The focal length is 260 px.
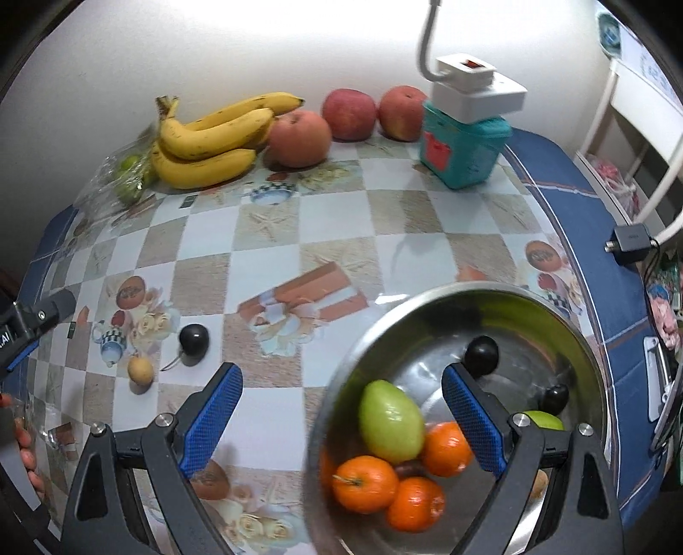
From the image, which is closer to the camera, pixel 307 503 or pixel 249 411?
pixel 307 503

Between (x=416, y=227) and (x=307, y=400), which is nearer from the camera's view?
(x=307, y=400)

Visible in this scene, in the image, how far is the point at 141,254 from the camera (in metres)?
0.242

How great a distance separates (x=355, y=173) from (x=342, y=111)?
3.57 inches

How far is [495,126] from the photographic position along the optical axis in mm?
183

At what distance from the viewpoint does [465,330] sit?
0.181 metres

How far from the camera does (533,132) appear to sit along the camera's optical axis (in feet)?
1.104

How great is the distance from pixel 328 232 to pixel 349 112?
171 millimetres

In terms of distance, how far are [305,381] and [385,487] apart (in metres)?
0.093

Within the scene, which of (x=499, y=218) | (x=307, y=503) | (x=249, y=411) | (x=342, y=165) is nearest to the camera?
(x=307, y=503)

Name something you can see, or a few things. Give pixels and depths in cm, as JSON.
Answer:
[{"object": "bowl", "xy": [555, 316], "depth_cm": 15.3}, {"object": "dark plum", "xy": [194, 337], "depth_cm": 17.9}]

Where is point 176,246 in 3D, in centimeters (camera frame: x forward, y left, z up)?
(24.1, 17.7, 5.1)

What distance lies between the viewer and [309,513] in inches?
5.27

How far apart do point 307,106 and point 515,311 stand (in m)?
0.382

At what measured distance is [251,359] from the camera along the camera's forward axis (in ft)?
0.616

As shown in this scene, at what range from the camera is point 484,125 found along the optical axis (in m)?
0.181

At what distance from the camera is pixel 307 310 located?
20.2 cm

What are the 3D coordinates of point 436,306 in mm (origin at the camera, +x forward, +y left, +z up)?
(169, -65, -9)
